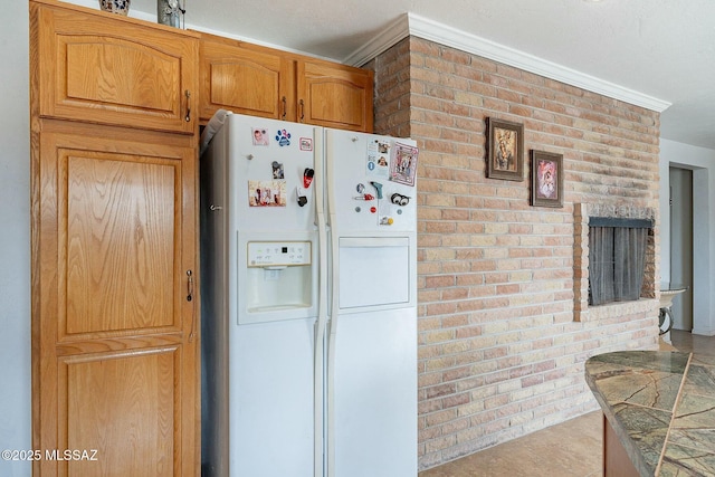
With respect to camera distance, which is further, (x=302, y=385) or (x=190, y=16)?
(x=190, y=16)

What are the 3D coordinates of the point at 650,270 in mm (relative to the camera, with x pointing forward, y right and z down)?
(3729, 2624, 290)

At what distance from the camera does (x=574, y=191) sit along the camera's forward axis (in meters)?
3.11

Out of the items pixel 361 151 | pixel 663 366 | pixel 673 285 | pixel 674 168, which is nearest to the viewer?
pixel 663 366

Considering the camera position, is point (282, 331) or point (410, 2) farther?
point (410, 2)

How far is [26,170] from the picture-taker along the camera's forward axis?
1.87m

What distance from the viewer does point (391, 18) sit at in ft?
7.36

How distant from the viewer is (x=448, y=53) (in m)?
2.43

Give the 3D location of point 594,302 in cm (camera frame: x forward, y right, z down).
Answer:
(329, 188, 50)

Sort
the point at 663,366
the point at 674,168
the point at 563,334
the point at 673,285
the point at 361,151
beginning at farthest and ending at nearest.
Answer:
1. the point at 674,168
2. the point at 673,285
3. the point at 563,334
4. the point at 361,151
5. the point at 663,366

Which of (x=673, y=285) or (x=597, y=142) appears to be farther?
(x=673, y=285)

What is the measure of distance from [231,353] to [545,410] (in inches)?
92.1

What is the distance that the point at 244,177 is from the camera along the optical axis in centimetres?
165

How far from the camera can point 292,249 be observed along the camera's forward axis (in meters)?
1.72

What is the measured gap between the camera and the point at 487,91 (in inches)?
103

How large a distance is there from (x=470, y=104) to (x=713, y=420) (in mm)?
1977

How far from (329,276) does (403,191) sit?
0.56 metres

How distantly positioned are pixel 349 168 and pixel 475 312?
4.22 ft

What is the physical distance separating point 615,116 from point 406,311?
8.84 ft

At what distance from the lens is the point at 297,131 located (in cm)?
175

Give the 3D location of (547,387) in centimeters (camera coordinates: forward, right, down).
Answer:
(293, 134, 104)

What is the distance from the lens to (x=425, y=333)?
92.2 inches

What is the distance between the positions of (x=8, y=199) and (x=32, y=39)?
0.72 m
